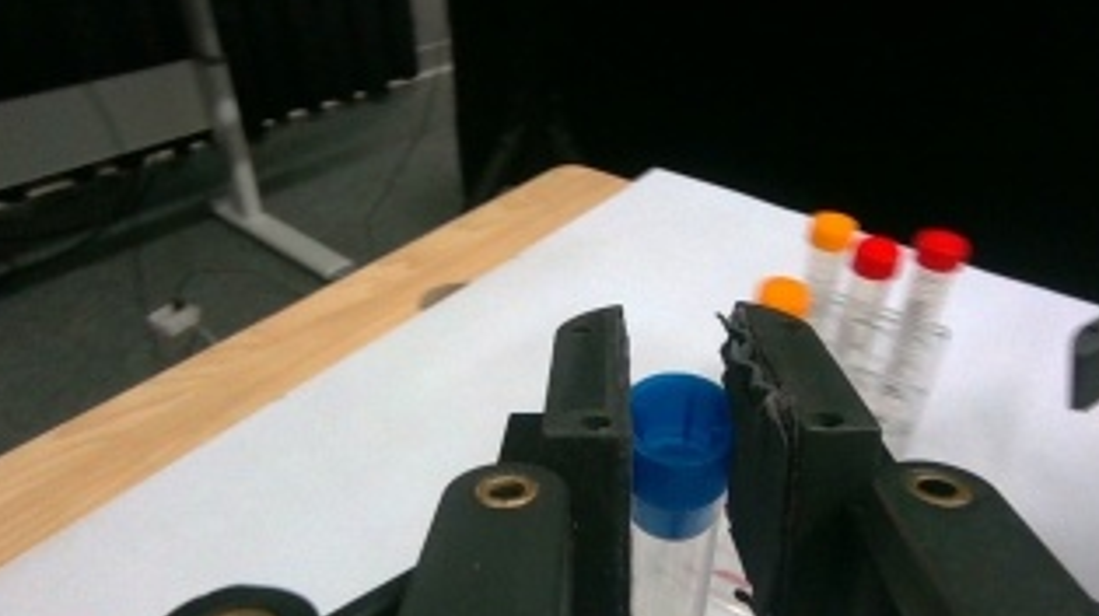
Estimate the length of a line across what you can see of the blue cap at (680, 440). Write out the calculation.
True span ≈ 2.1 cm
Endpoints: (680, 376), (680, 537)
Span in the image = 537 − 376 = 161 px
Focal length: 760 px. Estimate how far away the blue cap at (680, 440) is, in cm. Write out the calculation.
Distance from the camera = focal length × true span ÷ span in the image = 760 × 2.1 ÷ 161 = 9.9 cm
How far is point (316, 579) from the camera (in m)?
0.328
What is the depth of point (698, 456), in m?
0.089
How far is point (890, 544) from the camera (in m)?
0.065
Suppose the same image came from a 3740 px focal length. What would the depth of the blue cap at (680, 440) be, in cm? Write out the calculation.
Distance from the camera = focal length × true span ÷ span in the image = 3740 × 2.1 ÷ 161 = 48.8 cm
